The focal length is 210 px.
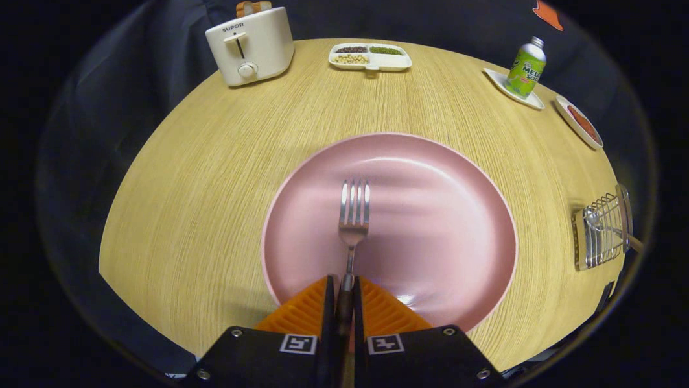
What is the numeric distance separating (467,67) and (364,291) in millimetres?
568

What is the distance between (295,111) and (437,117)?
0.637 feet

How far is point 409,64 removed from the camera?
0.315 m

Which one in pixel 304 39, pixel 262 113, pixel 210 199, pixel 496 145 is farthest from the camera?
pixel 304 39

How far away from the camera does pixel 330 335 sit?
0.250 feet

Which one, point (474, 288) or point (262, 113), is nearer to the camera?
point (474, 288)

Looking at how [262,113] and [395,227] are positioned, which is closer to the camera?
[395,227]

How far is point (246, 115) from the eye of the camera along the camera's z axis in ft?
0.892

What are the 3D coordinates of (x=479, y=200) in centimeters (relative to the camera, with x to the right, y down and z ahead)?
(12.9, 0.7, 17.3)

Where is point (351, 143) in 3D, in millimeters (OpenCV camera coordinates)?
(7, -54, 192)

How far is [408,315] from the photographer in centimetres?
8.8

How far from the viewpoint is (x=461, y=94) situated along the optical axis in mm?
288

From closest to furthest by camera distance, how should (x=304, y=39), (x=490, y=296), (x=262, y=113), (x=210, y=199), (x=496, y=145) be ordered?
(x=490, y=296)
(x=210, y=199)
(x=496, y=145)
(x=262, y=113)
(x=304, y=39)

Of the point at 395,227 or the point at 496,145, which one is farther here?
the point at 496,145

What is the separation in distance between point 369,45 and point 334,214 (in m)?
0.463

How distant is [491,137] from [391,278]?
248 mm

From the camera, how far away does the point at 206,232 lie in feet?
0.591

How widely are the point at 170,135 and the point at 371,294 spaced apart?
412mm

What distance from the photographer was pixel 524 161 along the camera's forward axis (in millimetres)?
211

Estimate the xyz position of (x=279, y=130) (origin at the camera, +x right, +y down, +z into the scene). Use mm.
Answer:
(-83, -92, 249)

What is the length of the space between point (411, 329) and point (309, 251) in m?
0.108

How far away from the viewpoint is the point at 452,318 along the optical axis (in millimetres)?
122

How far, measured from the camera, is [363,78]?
1.021ft
